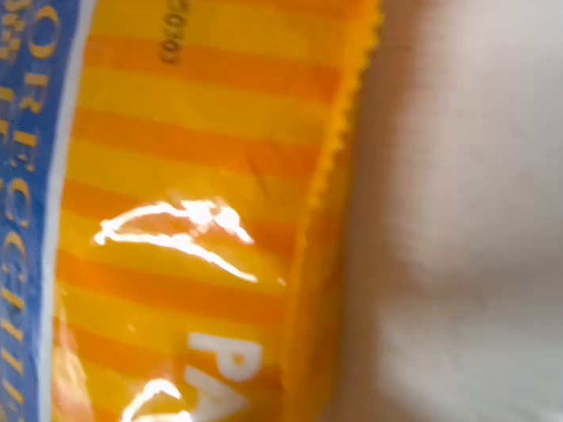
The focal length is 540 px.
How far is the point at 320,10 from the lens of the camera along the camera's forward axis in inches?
3.13

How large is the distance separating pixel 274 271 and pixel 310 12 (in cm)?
3.8

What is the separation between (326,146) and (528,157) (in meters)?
0.03

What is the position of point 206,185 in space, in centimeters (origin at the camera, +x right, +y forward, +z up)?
(-1.2, 8.9, 0.4)

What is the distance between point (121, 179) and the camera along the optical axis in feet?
0.32

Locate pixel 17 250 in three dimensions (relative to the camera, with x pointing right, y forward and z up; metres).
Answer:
(-0.055, 0.118, -0.008)

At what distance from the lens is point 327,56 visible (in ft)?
0.26

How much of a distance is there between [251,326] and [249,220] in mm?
17

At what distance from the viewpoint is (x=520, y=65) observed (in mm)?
80

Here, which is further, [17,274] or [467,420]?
[17,274]

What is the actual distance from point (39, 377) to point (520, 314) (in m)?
0.10

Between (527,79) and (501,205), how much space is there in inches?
0.75

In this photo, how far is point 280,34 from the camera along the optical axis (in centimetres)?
8.2

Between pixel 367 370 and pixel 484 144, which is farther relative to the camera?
pixel 367 370

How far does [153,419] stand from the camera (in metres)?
0.10

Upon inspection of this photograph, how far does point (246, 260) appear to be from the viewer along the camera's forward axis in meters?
0.09

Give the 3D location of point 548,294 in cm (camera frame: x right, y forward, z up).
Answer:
(4.2, 8.1, -1.2)

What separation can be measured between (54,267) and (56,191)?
0.045 ft

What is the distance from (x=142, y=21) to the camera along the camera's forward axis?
0.09m

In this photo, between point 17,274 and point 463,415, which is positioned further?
point 17,274

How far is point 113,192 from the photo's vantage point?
0.324 feet
